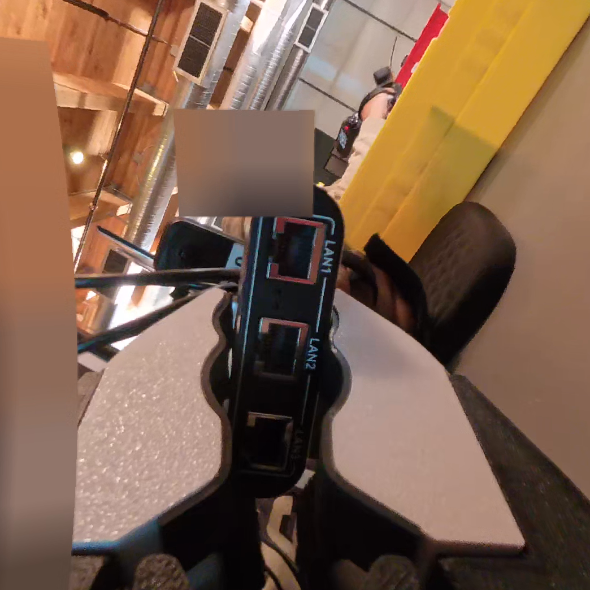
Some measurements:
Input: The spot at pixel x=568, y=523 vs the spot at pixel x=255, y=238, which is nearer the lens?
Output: The spot at pixel x=568, y=523
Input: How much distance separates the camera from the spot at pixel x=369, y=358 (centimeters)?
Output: 9.9 centimeters
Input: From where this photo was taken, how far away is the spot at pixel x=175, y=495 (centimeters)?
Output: 6.6 centimeters
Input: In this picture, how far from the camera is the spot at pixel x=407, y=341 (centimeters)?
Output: 10.5 centimeters
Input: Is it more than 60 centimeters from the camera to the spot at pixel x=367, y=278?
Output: No
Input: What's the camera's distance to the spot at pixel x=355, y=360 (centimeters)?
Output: 9.7 centimeters
